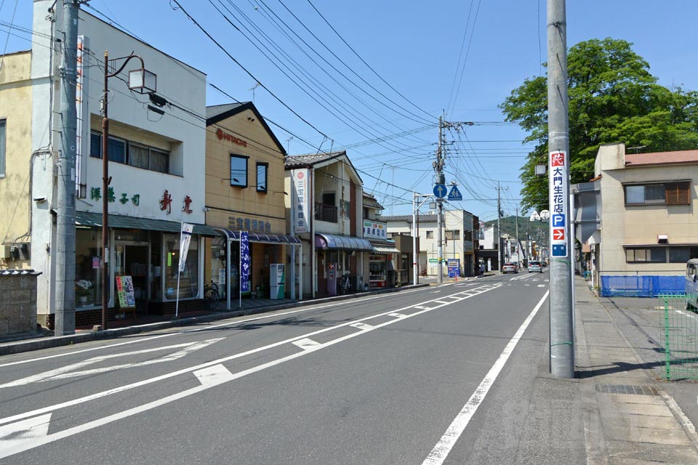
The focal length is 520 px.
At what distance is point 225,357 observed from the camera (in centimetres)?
898

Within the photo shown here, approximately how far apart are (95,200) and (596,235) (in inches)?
500

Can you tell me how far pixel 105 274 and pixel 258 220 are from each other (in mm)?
9678

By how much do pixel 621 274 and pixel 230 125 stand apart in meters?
20.3

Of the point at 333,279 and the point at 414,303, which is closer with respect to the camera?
the point at 414,303

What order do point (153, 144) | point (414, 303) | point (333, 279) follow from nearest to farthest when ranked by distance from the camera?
point (153, 144), point (414, 303), point (333, 279)

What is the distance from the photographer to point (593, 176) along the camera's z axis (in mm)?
33125

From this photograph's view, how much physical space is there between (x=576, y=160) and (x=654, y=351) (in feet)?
88.7

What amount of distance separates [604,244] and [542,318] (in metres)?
12.8

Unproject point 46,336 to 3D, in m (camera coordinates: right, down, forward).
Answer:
(-6.99, 2.40, 11.93)

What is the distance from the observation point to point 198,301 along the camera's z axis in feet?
60.1

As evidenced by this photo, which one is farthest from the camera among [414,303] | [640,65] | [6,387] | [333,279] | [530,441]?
[640,65]

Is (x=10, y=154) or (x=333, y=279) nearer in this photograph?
(x=10, y=154)

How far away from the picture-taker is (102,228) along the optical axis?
14.2m

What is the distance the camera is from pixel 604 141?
3331cm

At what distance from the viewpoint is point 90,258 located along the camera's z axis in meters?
14.5

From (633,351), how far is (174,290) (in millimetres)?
13505

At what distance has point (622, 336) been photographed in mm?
11828

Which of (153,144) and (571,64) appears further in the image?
(571,64)

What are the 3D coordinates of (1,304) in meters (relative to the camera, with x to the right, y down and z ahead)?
(-7.62, 1.57, 11.31)

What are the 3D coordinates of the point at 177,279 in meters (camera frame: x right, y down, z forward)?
(-5.76, 1.58, 17.34)

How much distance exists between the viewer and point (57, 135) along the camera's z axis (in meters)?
13.3

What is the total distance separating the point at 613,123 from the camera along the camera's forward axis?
3278 centimetres
